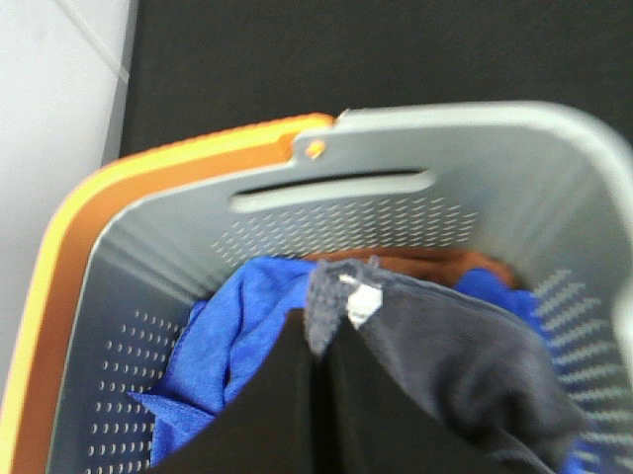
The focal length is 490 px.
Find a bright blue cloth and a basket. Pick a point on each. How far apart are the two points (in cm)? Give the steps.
Bright blue cloth: at (228, 336), depth ~ 31.5 cm
Basket: at (396, 207), depth ~ 29.9 cm
Difference in the image plane ~ 13.4 cm
Depth difference = 31.5 - 29.9 = 1.6 cm
Total distance = sqrt(difference in the image plane**2 + depth difference**2) = sqrt(13.4**2 + 1.6**2) = 13.5 cm
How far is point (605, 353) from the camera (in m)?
0.227
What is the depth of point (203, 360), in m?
0.306
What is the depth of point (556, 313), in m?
0.276
